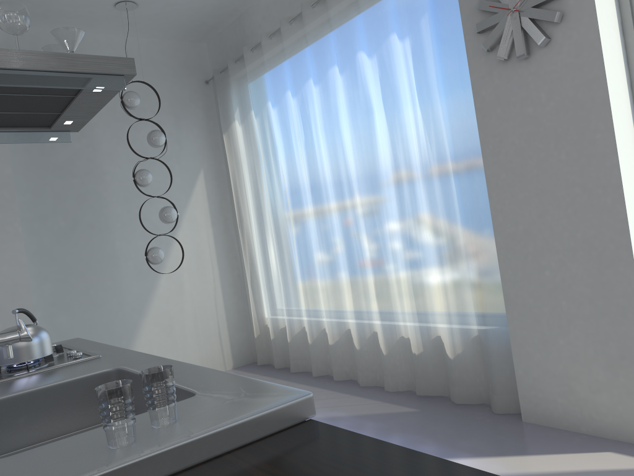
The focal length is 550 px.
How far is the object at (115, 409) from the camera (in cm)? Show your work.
Endpoints: (112, 381), (125, 446)
Physical size ≈ 13.3 cm
Size in pixels = √((125 - 112)² + (446 - 381)²) = 66 px
Depth = focal length · physical size / size in pixels = 550 · 13.3 / 66 = 110.8 cm
